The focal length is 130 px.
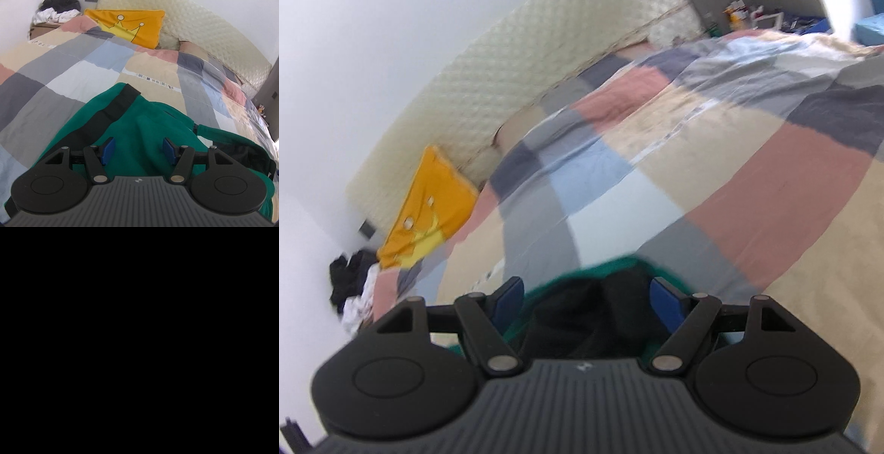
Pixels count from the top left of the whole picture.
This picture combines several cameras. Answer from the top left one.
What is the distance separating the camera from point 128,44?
643mm

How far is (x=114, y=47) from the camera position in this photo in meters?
0.563

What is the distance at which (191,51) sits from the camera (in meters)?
0.797

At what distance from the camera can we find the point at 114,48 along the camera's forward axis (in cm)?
55.3

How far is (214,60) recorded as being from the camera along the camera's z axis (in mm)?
846

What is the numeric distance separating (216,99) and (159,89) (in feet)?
1.167

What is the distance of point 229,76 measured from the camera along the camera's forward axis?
81.0 centimetres

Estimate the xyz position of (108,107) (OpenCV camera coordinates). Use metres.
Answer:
(-0.049, -0.004, 0.203)

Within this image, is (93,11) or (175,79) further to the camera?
(93,11)

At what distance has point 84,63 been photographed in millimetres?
398

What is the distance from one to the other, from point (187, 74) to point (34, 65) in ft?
2.214

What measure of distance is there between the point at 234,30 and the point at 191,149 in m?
1.202

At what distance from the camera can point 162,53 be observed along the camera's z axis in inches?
26.57

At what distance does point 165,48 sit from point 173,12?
313 mm

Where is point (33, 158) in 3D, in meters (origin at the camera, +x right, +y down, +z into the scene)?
(-0.174, 0.079, 0.148)

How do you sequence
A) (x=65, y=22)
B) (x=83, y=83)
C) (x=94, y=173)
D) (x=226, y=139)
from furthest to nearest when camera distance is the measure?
(x=65, y=22) → (x=83, y=83) → (x=226, y=139) → (x=94, y=173)

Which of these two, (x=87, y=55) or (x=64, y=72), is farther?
(x=87, y=55)
